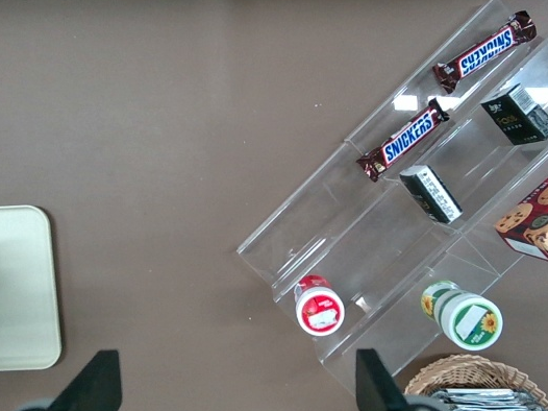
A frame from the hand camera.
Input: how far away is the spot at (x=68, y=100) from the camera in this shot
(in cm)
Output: ~60.4cm
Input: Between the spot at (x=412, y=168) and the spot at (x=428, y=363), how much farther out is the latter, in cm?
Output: ~14.4cm
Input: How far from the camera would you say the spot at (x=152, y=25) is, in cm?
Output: ~59.5cm
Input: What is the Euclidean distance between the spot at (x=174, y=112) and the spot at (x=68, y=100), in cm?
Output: ~15.5cm
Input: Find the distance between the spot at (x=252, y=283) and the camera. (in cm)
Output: ~63.0cm
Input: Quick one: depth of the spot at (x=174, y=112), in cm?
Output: ~60.6cm
